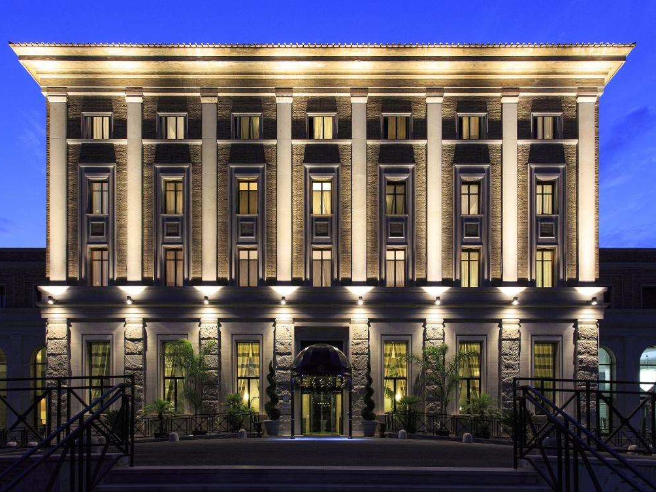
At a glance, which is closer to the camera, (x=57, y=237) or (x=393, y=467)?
(x=393, y=467)

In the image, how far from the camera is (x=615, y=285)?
158 feet

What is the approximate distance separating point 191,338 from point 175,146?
358 inches

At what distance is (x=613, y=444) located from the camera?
81.3 feet

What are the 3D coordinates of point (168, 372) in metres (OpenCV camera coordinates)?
(-7.45, 5.91, 35.62)

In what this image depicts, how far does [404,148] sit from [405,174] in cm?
128

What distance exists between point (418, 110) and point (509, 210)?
6.42 metres

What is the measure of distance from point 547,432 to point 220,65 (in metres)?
27.3

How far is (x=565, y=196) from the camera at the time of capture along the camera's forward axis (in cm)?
3623

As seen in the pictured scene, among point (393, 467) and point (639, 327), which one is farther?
point (639, 327)

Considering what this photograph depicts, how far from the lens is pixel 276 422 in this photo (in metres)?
33.0

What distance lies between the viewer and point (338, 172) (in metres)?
36.2

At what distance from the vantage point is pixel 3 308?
48.8 meters

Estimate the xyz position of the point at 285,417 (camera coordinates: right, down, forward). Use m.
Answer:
(-1.94, 7.76, 34.62)

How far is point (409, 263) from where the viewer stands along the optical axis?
35.8m

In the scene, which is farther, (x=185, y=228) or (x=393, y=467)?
(x=185, y=228)

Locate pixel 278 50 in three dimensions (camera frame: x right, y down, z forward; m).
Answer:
(-2.34, -9.16, 35.81)

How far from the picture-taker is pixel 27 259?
165 ft

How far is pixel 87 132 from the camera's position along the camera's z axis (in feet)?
120

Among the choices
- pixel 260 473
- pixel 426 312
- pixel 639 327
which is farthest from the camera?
pixel 639 327

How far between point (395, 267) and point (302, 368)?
679 centimetres

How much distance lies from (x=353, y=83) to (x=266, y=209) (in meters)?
7.30

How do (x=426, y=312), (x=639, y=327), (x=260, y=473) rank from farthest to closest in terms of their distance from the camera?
(x=639, y=327), (x=426, y=312), (x=260, y=473)
